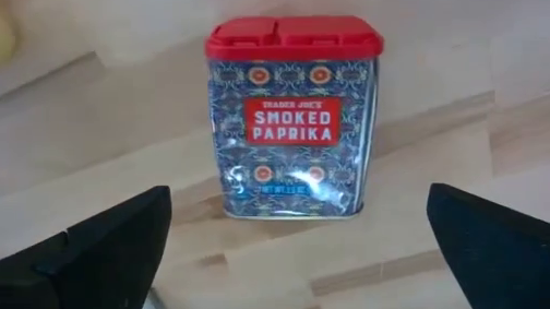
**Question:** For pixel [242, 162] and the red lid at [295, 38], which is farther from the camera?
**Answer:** It would be pixel [242, 162].

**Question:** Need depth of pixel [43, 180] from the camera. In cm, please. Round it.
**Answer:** It's roughly 22 cm from the lens.

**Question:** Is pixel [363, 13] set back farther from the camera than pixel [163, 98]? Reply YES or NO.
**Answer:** NO.

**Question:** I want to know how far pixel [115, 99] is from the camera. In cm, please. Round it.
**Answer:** 19 cm from the camera.

